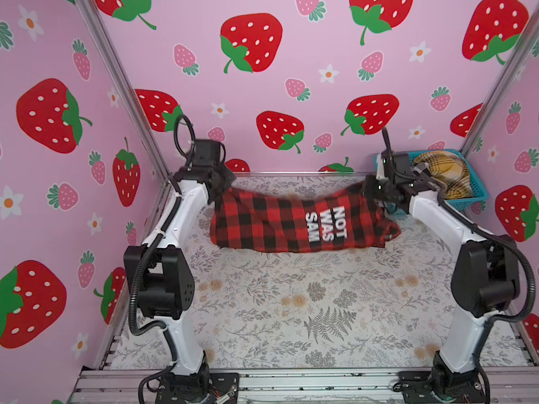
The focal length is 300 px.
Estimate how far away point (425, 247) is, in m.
1.02
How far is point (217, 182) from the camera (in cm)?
70.8
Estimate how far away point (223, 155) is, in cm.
77.6
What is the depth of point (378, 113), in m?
1.06
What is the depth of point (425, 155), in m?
1.16
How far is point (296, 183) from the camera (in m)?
1.21
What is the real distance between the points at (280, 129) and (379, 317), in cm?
71.9
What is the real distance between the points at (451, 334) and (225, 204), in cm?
69.0
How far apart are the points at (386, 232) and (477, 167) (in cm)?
46.6
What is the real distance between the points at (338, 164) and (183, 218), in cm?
81.0
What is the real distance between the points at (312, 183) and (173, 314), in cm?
79.1
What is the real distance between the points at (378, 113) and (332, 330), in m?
0.73
